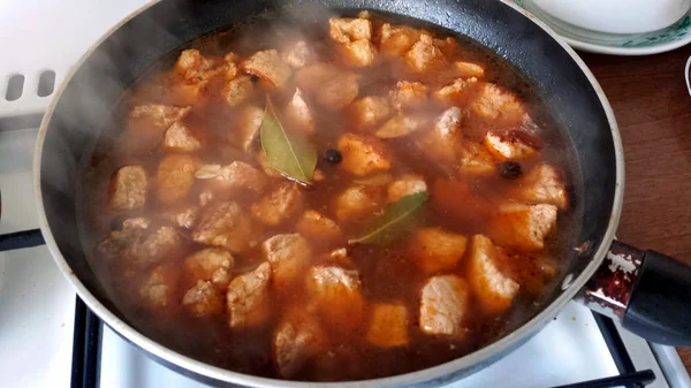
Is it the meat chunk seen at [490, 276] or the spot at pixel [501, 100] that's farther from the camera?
the spot at pixel [501, 100]
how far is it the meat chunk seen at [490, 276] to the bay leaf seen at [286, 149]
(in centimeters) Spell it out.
twelve centimetres
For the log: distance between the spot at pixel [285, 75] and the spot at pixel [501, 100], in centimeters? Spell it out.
twelve centimetres
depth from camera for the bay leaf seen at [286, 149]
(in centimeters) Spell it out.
forty-four centimetres
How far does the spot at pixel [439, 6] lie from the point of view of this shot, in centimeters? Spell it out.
fifty-two centimetres
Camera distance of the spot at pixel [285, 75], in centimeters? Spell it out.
forty-eight centimetres
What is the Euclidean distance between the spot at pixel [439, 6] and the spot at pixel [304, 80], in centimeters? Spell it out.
ten centimetres
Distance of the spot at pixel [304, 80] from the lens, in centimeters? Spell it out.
forty-eight centimetres
